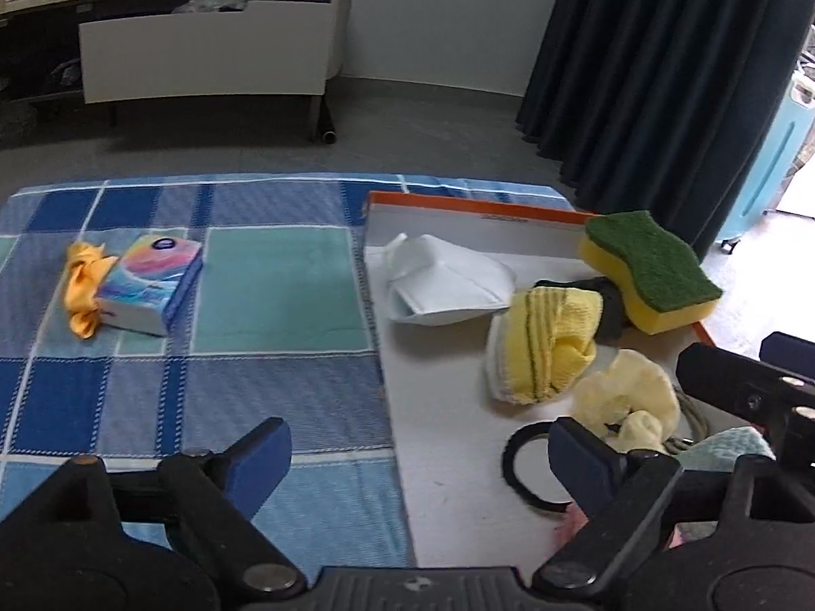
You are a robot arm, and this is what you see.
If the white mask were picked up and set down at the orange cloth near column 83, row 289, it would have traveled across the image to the left.
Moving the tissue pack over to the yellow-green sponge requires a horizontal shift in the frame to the right.
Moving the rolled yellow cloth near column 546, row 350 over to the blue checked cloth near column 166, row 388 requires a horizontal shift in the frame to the left.
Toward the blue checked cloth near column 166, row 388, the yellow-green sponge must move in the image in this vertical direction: down.
